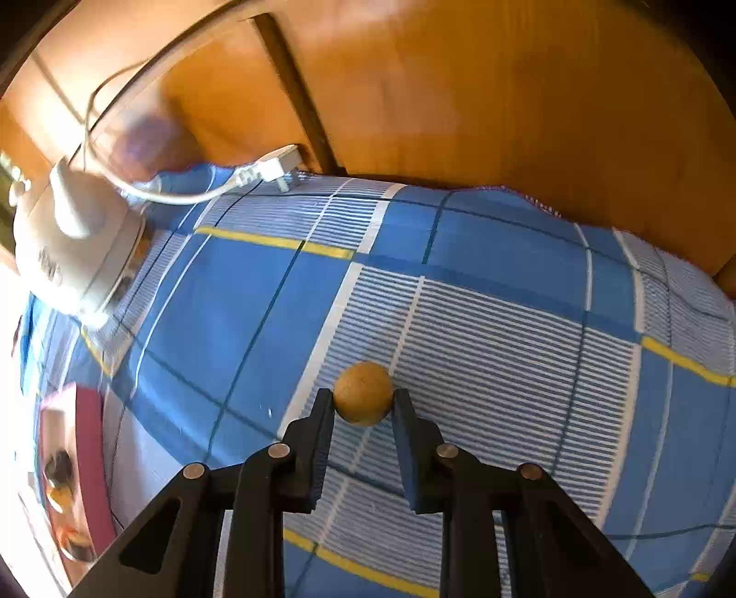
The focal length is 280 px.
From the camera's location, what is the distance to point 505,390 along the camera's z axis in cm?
11.7

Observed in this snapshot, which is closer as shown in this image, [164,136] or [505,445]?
[505,445]

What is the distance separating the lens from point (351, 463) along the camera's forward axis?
121 millimetres

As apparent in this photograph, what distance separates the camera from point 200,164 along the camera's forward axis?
0.246 meters

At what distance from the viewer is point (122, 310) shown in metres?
0.207

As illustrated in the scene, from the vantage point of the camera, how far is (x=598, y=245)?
128 mm

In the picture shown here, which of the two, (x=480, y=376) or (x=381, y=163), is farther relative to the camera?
(x=381, y=163)

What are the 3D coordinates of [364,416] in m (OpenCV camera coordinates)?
(0.001, 0.038, 0.110)

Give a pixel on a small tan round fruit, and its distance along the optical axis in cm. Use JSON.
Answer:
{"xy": [364, 391], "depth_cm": 11.0}

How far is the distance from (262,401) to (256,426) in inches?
0.56

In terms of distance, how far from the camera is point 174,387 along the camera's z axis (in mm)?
154

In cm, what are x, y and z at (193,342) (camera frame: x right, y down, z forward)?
(-11.3, 1.4, 16.5)

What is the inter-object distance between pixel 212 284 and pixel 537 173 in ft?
0.772

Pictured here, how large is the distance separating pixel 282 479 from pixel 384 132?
0.200 m

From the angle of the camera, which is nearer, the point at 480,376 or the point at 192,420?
the point at 480,376

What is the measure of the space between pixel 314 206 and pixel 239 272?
0.070 metres

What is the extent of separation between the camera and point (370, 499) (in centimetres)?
11.2

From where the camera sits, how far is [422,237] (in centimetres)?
15.7
